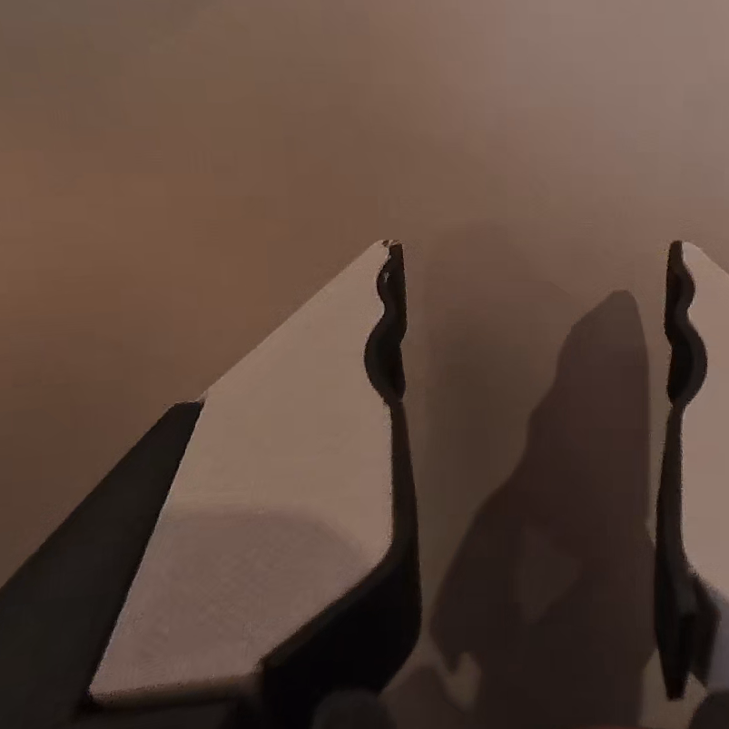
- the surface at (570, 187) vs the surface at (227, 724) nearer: the surface at (227, 724)
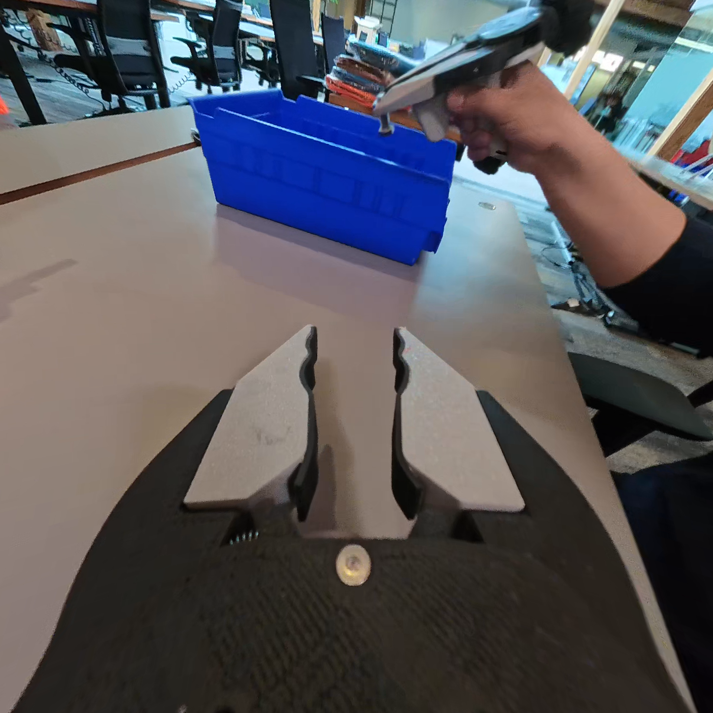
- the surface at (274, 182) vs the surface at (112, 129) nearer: the surface at (274, 182)
